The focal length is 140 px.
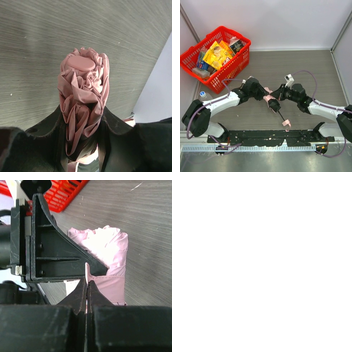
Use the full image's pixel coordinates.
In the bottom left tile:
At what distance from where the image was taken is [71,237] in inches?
6.71

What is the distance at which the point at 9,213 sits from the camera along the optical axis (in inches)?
6.33

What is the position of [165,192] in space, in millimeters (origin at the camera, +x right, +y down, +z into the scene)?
(137, -127, 237)

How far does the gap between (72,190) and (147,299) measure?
14.76 inches

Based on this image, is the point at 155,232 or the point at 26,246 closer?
the point at 26,246

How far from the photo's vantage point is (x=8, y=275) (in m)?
0.718

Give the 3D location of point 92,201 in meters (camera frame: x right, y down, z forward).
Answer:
(0.018, -0.176, 0.382)

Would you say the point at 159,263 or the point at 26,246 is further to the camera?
the point at 159,263

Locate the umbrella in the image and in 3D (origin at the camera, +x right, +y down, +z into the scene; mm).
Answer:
(108, 248), at (26, -20, 161)

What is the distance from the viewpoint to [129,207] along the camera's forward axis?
0.938ft

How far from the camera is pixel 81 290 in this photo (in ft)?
0.356

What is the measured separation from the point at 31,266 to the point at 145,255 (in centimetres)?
18.8

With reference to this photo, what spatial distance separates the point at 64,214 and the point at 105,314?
49.2cm

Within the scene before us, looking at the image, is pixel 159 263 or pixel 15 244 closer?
pixel 15 244

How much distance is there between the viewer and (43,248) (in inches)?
6.35

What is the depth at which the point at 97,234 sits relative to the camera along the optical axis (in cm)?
16.8

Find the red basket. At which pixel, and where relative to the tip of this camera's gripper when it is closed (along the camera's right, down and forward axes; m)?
(63,194), offset (-0.069, -0.237, 0.282)

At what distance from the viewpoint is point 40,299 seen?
47.4cm

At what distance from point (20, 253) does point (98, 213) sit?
26.0 centimetres
